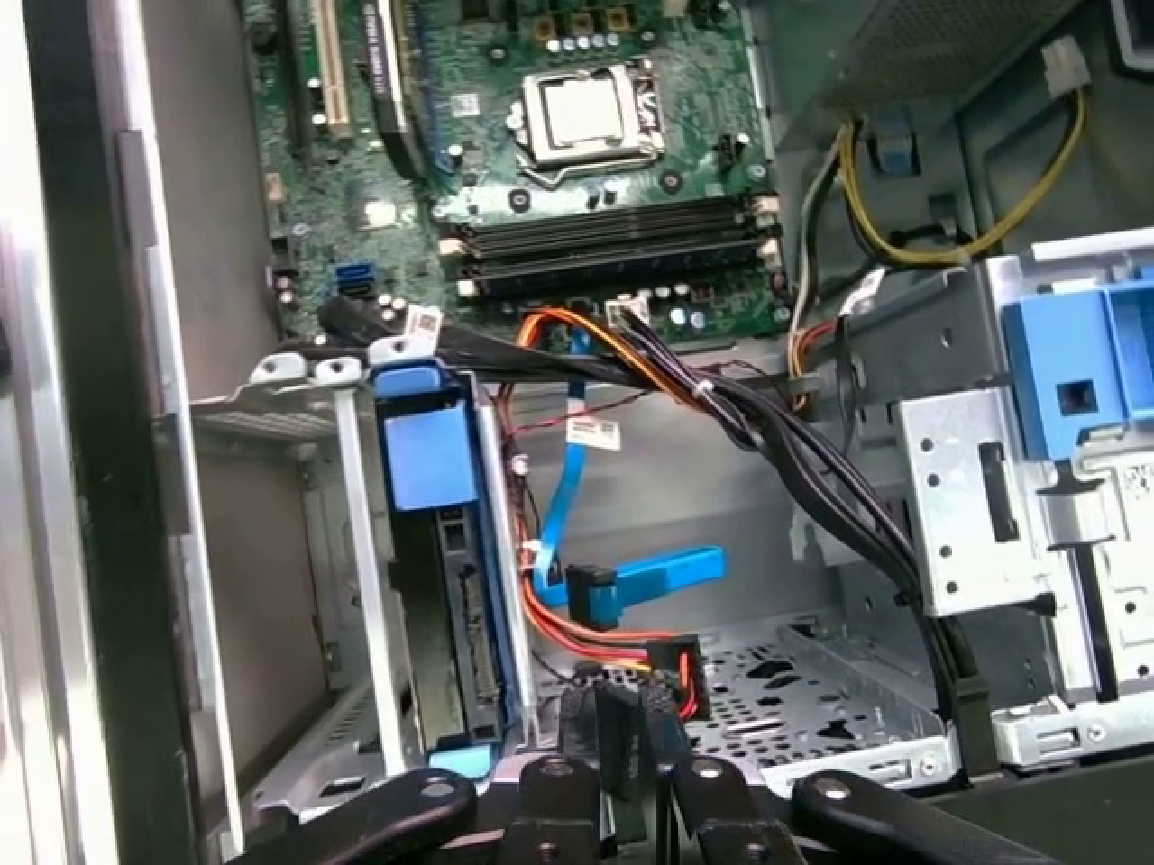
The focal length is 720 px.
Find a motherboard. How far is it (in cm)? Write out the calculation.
Position in the image: (482, 161)
Edges: (265, 171), (772, 171)
Size in the image = 772 − 265 = 507 px
Real size ≈ 24.6 cm
Depth = focal length × real size / size in the image = 720 × 24.6 / 507 = 34.9 cm
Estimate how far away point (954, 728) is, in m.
0.191
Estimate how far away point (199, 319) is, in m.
0.251
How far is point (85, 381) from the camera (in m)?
0.176
